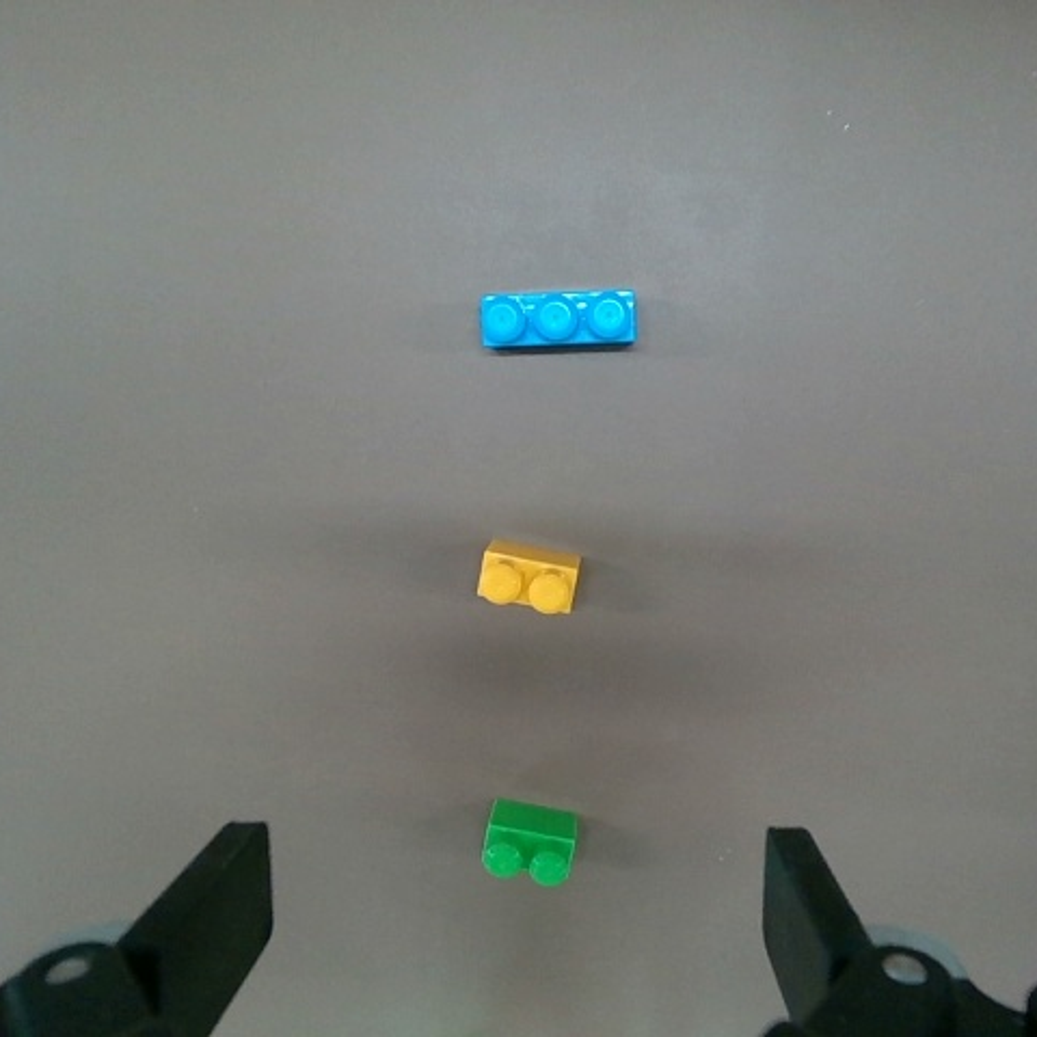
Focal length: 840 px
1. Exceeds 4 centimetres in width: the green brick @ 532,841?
Yes.
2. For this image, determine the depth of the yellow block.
Approx. 54.6 centimetres.
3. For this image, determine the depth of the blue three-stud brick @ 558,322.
Approx. 50.0 centimetres.
